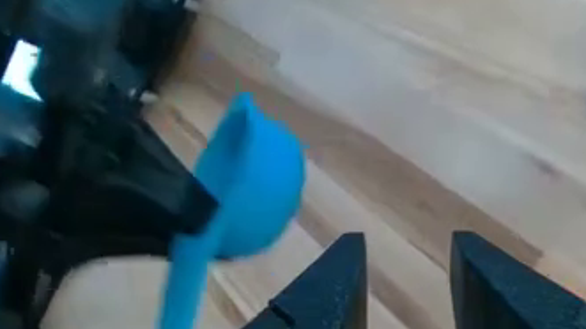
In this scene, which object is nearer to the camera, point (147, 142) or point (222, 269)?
point (147, 142)

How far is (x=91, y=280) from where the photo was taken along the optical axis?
0.647 meters

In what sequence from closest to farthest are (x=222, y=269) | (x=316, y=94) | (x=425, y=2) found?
(x=425, y=2)
(x=316, y=94)
(x=222, y=269)

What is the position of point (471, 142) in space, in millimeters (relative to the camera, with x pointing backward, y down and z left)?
(-349, -14, -112)

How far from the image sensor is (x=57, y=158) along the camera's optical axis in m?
0.233

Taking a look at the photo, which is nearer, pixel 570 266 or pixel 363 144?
pixel 570 266

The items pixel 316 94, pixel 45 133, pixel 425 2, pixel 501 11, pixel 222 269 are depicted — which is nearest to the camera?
pixel 45 133

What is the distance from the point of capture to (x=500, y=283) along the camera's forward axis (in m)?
0.079

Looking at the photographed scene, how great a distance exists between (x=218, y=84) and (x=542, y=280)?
1.616 ft

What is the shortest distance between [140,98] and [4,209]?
1.313 feet

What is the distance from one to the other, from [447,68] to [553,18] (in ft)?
0.243

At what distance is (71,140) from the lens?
0.230m

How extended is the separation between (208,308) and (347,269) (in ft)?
1.421

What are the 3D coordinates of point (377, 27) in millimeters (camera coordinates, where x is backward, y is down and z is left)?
(-423, -102, -64)

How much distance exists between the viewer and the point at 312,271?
0.285ft

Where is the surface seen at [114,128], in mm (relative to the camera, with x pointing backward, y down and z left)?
(-239, -15, 70)

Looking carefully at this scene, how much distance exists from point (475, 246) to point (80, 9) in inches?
6.06

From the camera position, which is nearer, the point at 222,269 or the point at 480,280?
the point at 480,280

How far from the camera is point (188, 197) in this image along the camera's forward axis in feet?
0.839

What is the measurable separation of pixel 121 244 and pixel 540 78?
24.4 cm

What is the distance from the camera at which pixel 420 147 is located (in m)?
0.376

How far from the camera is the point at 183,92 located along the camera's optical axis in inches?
23.38

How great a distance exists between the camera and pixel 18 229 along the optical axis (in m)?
0.240
